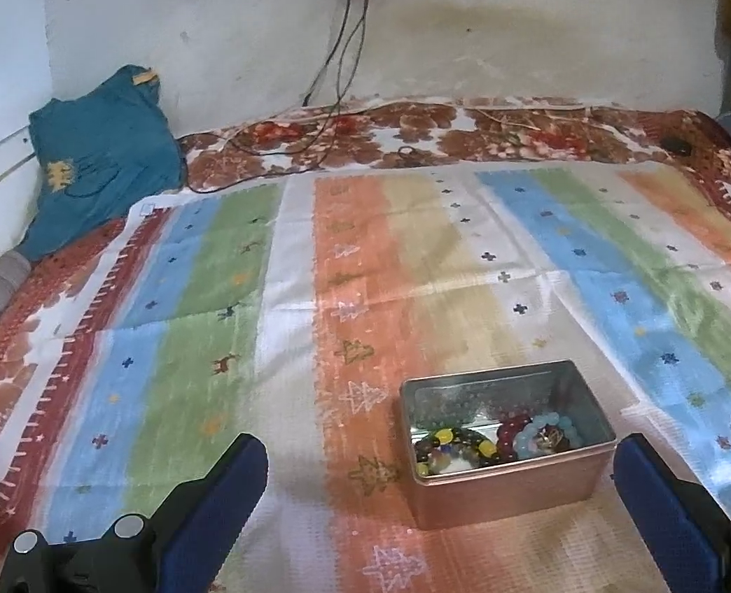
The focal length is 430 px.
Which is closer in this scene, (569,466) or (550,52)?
(569,466)

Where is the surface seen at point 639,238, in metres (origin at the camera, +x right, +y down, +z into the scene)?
(0.442, -0.103, 0.597)

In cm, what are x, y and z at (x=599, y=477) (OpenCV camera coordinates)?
(16.5, 13.2, 25.7)

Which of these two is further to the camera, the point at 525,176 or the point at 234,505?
the point at 525,176

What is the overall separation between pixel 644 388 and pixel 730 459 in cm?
11.7

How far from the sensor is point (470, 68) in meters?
1.027

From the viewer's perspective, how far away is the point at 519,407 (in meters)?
0.335

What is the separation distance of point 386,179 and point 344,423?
0.561 meters

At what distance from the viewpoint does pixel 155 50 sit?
37.65 inches

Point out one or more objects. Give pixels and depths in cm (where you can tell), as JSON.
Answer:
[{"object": "open metal tin", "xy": [506, 489], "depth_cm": 25.0}, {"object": "pale blue bead bracelet", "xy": [548, 429]}, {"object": "bed", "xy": [503, 132], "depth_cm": 96.6}]

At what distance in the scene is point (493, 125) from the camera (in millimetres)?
986

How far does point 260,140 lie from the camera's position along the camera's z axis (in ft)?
3.336

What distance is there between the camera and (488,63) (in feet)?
3.339

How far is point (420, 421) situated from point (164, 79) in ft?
3.798

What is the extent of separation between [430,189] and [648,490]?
0.726m

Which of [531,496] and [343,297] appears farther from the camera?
[343,297]

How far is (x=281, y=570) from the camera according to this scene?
24.8 centimetres

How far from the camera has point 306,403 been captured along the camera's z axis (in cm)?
38.2
